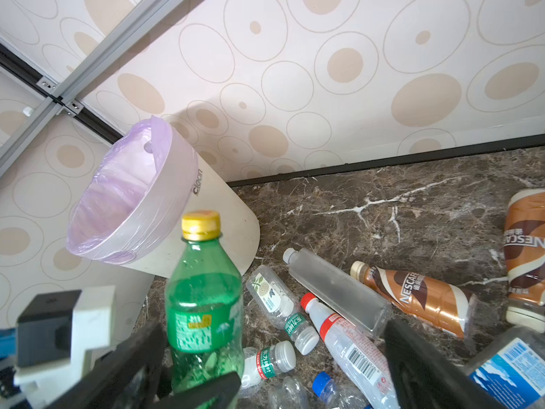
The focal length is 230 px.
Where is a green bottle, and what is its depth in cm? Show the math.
Pixel: (203, 297)
Edges: (165, 304), (242, 297)
Apparent span = sqrt((242 - 165)**2 + (304 - 297)**2) = 77 px
Actual span ~ 5.8 cm
Depth = focal length * actual span / apparent span = 230 * 5.8 / 77 = 17.3 cm
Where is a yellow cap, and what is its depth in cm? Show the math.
Pixel: (200, 223)
Edges: (182, 225), (220, 225)
Apparent span = 220 - 182 = 38 px
Actual span ~ 2.9 cm
Depth = focal length * actual span / apparent span = 230 * 2.9 / 38 = 17.6 cm
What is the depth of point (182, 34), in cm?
39.9
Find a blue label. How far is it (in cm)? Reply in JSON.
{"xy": [516, 377], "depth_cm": 24.0}
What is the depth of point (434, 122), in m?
0.435
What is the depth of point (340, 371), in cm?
36.3
